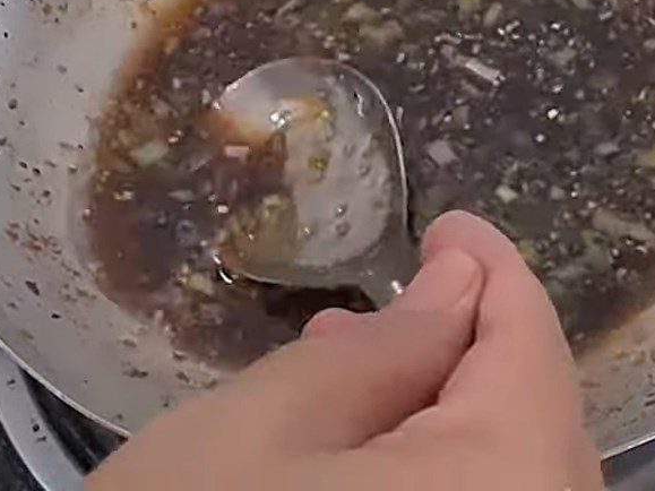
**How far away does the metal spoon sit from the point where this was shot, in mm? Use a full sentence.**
The depth of the metal spoon is 580 millimeters.

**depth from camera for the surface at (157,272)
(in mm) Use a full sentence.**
The surface at (157,272) has a depth from the camera of 565 millimeters.

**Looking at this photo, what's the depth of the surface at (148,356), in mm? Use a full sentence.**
Relative to the camera, the surface at (148,356) sits at a depth of 547 millimeters.

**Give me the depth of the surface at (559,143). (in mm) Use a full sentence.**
The surface at (559,143) appears at a camera distance of 581 millimeters.

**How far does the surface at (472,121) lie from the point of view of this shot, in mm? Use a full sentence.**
The range from the camera to the surface at (472,121) is 587 millimeters.

